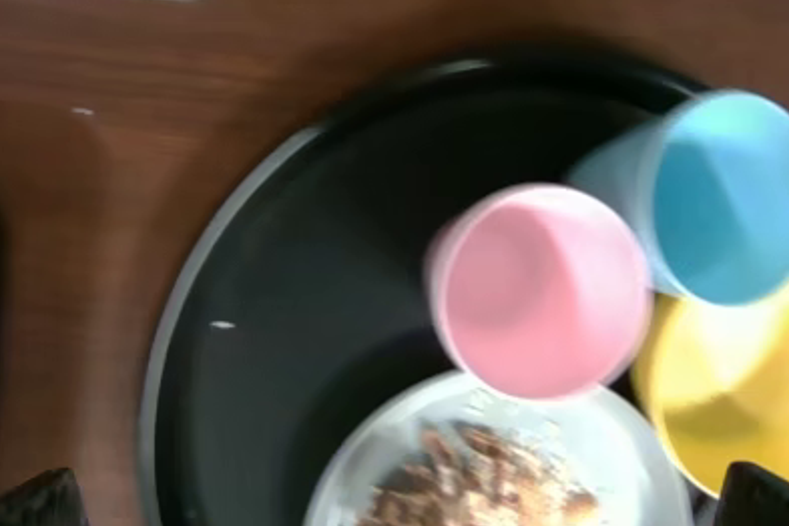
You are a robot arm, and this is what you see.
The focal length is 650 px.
**Question:** Panning which way, left or right, would be a mistake if you want the blue cup centred in the shot?
**Answer:** left

**Question:** If a curtain were drawn across the photo starting from the right edge, would the blue cup be hidden before the centre is?
**Answer:** yes

